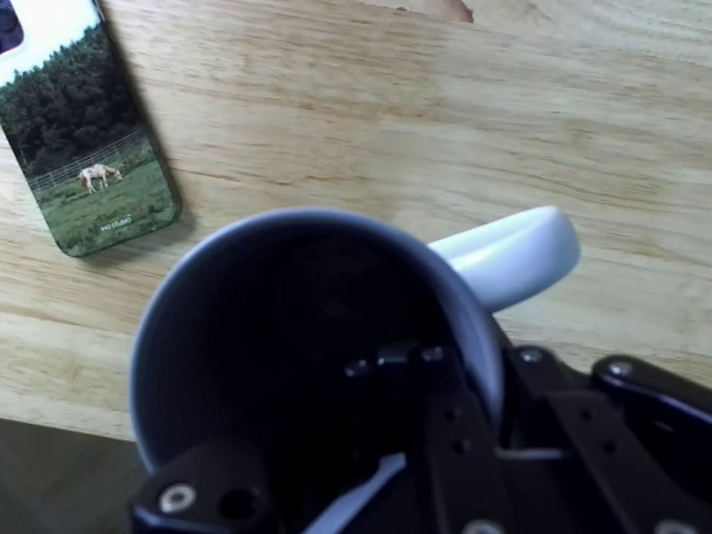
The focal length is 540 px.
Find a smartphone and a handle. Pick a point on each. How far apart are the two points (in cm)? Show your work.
Smartphone: at (77, 133), depth ≈ 29.2 cm
Handle: at (518, 260), depth ≈ 14.7 cm
Difference across the image ≈ 20.5 cm
Depth difference = 29.2 − 14.7 = 14.5 cm
Total distance = √(difference across the image² + depth difference²) = √(20.5² + 14.5²) = 25.1 cm
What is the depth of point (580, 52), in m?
0.283
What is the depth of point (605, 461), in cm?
8.6
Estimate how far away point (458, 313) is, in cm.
13.5
